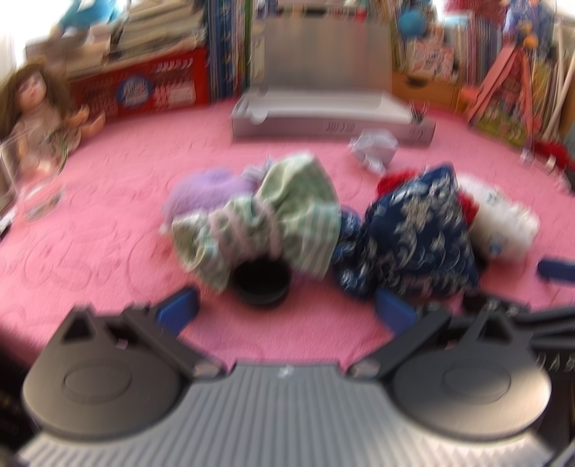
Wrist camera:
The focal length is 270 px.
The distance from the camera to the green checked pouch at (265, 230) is 149 mm.
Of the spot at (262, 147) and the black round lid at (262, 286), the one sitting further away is the spot at (262, 147).
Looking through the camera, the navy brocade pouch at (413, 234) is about 139 mm away.
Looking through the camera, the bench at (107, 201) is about 239 mm away.
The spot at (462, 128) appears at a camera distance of 487 mm.
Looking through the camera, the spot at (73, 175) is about 300 mm away.
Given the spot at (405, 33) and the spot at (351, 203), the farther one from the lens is the spot at (405, 33).
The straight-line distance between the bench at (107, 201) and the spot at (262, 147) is 199 mm.
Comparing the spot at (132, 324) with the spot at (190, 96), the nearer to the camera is the spot at (132, 324).
